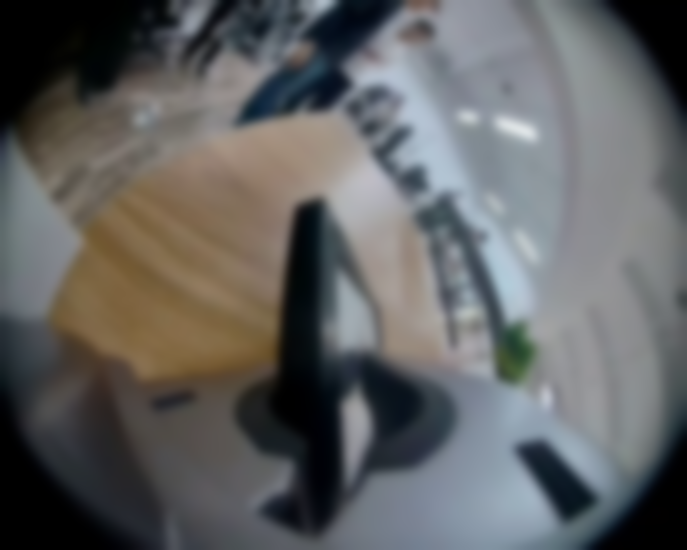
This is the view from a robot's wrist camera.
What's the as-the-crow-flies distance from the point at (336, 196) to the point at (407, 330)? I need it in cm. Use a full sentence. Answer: The distance separating the point at (336, 196) and the point at (407, 330) is roughly 33.0 cm.
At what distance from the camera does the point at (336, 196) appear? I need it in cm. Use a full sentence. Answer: Relative to the camera, the point at (336, 196) sits at a depth of 27.7 cm.
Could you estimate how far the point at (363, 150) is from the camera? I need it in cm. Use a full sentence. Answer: The estimated depth of the point at (363, 150) from the camera is 52.9 cm.
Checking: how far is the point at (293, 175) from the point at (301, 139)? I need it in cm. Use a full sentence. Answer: The distance from the point at (293, 175) to the point at (301, 139) is 11.1 cm.
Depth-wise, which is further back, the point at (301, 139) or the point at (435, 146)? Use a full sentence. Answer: Of the two, the point at (301, 139) and the point at (435, 146), the farther is the point at (435, 146).
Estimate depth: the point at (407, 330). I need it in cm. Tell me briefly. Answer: The point at (407, 330) sits 35.6 cm from the camera.
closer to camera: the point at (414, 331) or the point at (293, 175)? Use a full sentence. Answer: Between the point at (414, 331) and the point at (293, 175), the one more in the foreground is the point at (293, 175).
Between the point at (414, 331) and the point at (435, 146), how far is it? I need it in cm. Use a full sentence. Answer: The distance of the point at (435, 146) from the point at (414, 331) is about 640.3 cm.
